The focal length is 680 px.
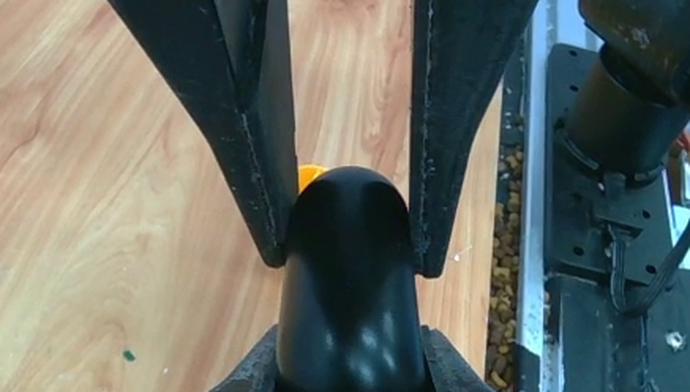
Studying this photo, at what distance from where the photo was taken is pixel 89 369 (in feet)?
0.919

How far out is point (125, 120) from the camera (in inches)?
14.96

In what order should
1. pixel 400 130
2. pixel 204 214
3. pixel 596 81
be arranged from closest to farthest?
pixel 204 214 → pixel 596 81 → pixel 400 130

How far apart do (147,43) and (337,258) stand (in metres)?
0.045

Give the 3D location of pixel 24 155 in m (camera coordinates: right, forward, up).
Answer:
(-0.162, 0.353, 0.020)

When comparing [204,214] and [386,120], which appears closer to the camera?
[204,214]

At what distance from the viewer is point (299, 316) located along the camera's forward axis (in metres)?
0.111

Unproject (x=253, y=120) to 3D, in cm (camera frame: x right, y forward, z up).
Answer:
(-1.4, 10.7, 1.1)

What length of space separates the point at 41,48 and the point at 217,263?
18.4cm

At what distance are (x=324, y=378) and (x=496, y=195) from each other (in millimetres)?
306

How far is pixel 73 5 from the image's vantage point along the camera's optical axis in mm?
442

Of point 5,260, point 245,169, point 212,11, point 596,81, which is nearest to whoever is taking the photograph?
point 212,11

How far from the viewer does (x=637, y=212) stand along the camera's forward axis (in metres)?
0.377

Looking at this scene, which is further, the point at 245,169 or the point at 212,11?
the point at 245,169

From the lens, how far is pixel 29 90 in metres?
0.385

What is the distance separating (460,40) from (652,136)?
315 millimetres

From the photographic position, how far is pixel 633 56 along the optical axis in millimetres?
328

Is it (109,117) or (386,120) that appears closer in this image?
(109,117)

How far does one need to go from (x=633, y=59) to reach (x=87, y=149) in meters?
0.277

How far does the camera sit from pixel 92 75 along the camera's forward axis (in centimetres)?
40.1

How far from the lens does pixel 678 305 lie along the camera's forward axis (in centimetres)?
34.4

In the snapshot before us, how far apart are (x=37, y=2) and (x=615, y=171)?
0.364 m

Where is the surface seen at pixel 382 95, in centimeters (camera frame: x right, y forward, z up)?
(2.4, 43.0, 6.1)
